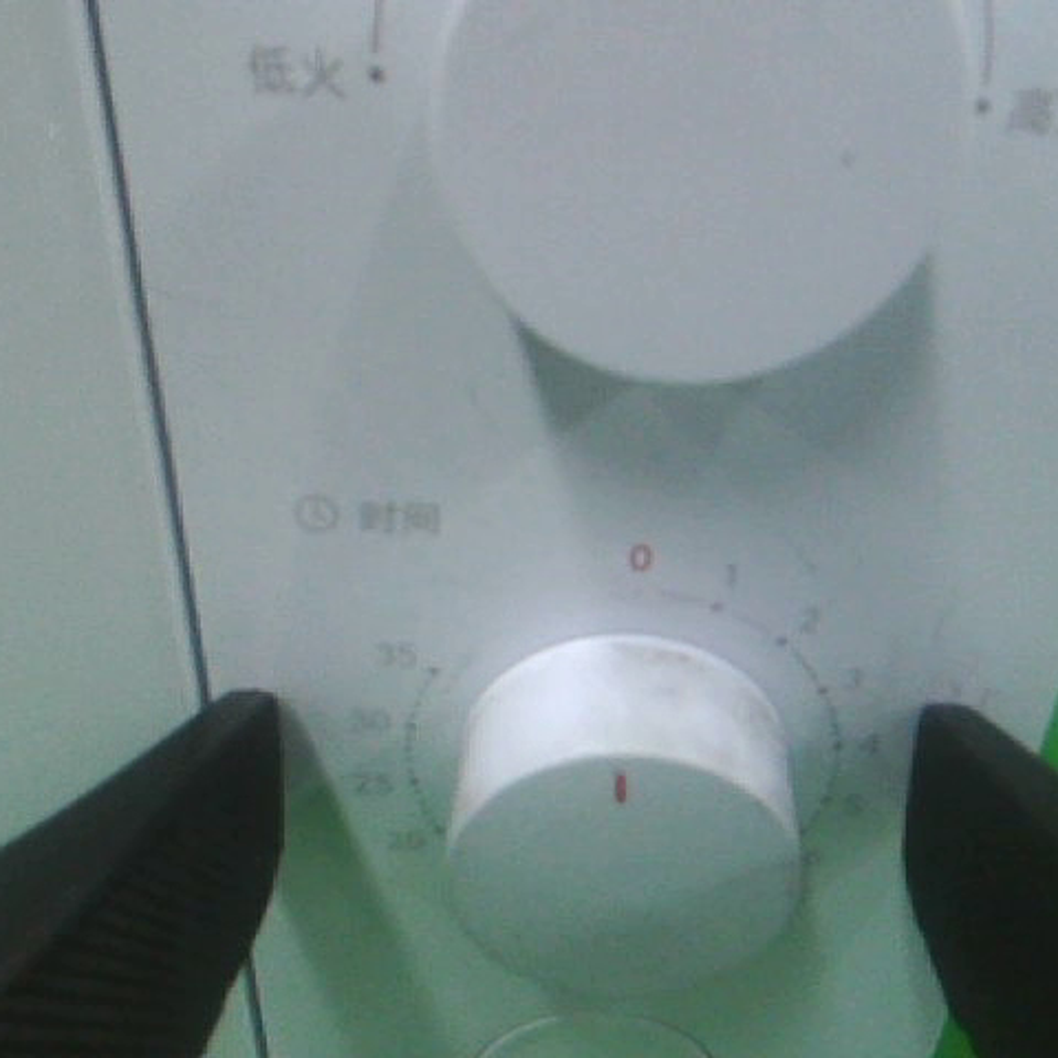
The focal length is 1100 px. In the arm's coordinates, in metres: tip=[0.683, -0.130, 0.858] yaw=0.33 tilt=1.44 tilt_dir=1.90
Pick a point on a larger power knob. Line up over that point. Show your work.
Larger power knob: at (686, 166)
Spot straight below the gripper: (611, 775)
Gap right in the picture ≈ -0.001 m
Gap up in the picture ≈ -0.015 m (as if seen from straight overhead; perspective puts the point's pixel above the landing spot)
Picture right, in the arm's axes = (cos(yaw), sin(yaw)) = (cos(0.33), sin(0.33)) = (0.946, 0.324)
Picture up, in the arm's axes = (-sin(yaw), cos(yaw)) = (-0.324, 0.946)
Move = gap right × picture right + gap up × picture up = -0.001 × (0.946, 0.324) + (-0.015) × (-0.324, 0.946) = (0.004, -0.015) m
Target = tip + move = (0.683, -0.130) + (0.004, -0.015) = (0.687, -0.145) m
Distance to move = √(0.004² + (-0.015)²) = 0.016 m
Lined up to begin with (within 0.02 m)? 0.016 < 0.02, so yes
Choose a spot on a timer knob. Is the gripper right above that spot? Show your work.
Timer knob: at (620, 805)
Spot straight below the gripper: (611, 775)
Gap right in the picture ≈ 0.000 m
Gap up in the picture ≈ -0.013 m
Picture right, in the arm's axes = (cos(yaw), sin(yaw)) = (cos(0.33), sin(0.33)) = (0.946, 0.324)
Picture up, in the arm's axes = (-sin(yaw), cos(yaw)) = (-0.324, 0.946)
Move = gap right × picture right + gap up × picture up = 0.000 × (0.946, 0.324) + (-0.013) × (-0.324, 0.946) = (0.004, -0.012) m
Target = tip + move = (0.683, -0.130) + (0.004, -0.012) = (0.687, -0.142) m
Distance to move = √(0.004² + (-0.012)²) = 0.013 m
Lined up (within 0.02 m)? 0.013 < 0.02, so yes
